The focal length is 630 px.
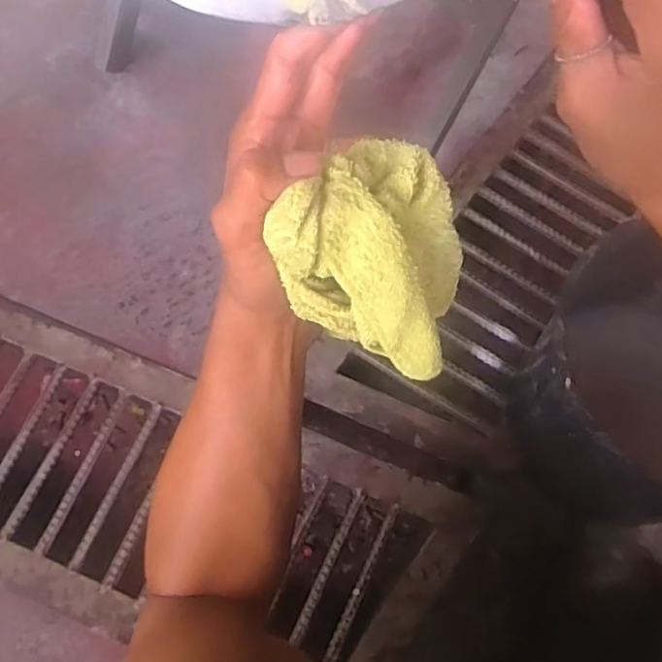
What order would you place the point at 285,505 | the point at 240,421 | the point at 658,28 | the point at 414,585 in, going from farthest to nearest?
the point at 414,585
the point at 285,505
the point at 240,421
the point at 658,28

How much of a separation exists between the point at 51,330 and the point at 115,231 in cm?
17.2

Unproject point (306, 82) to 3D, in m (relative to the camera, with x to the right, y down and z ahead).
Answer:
(-0.012, -0.119, 0.302)

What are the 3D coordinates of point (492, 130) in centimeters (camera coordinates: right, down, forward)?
(26.9, -33.4, 104.9)

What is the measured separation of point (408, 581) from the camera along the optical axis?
808 millimetres

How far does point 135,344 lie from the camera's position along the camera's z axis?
884mm

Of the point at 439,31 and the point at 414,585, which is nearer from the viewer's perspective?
the point at 414,585

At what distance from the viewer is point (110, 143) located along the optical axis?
98.9 cm

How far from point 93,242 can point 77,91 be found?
0.279 metres

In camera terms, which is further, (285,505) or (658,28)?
(285,505)

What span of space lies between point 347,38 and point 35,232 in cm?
77.3

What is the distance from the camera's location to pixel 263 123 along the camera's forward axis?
0.989ft

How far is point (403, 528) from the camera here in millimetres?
988

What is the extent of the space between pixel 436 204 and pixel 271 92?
0.094 m

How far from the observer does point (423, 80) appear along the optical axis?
1.069 m

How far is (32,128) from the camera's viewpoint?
1.005 metres

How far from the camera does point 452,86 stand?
0.840 metres

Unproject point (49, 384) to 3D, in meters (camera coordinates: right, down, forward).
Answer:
(-0.391, 0.075, 0.874)

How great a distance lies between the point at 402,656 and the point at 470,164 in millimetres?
740

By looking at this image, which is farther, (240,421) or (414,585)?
(414,585)

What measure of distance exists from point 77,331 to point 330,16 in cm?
71.1

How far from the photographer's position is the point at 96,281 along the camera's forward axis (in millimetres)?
917

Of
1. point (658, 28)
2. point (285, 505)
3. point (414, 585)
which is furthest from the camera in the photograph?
point (414, 585)
